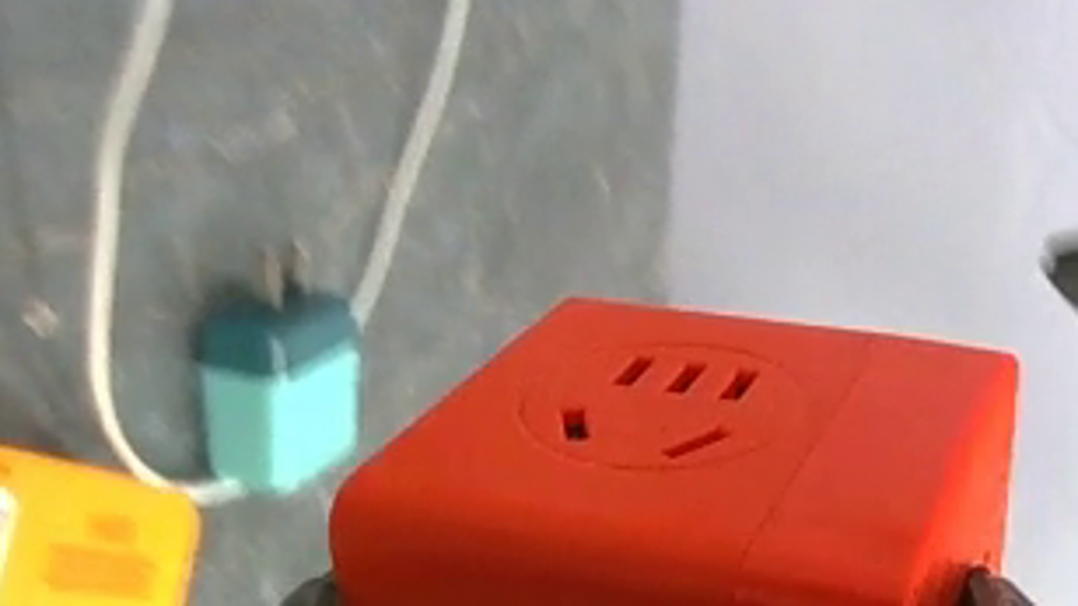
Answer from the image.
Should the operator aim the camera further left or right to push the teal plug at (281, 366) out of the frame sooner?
Right.
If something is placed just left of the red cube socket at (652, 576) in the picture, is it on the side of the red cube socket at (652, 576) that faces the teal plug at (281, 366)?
Yes.
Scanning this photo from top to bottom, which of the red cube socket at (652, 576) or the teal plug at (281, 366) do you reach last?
The red cube socket.
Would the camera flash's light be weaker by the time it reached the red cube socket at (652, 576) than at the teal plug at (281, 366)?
No.
